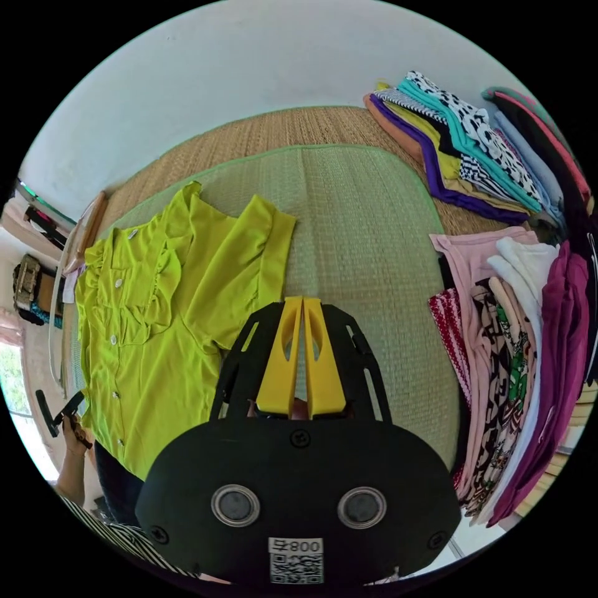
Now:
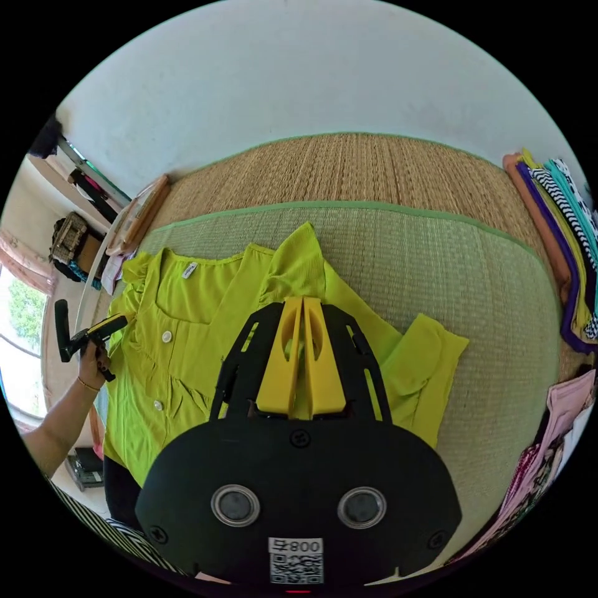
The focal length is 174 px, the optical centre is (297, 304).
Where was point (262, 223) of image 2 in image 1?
[167, 198]
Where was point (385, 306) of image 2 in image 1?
[228, 210]
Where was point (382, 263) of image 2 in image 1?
[228, 190]
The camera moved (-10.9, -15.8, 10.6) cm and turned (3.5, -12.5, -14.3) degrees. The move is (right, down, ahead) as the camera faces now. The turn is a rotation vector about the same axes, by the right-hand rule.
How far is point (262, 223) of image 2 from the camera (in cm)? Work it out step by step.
In image 1: (167, 198)
Lens distortion: too large to triangulate
Estimated depth ≈ 25.2 cm
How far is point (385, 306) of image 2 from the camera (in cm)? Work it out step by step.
In image 1: (228, 210)
Lens distortion: too large to triangulate
Estimated depth ≈ 16.9 cm
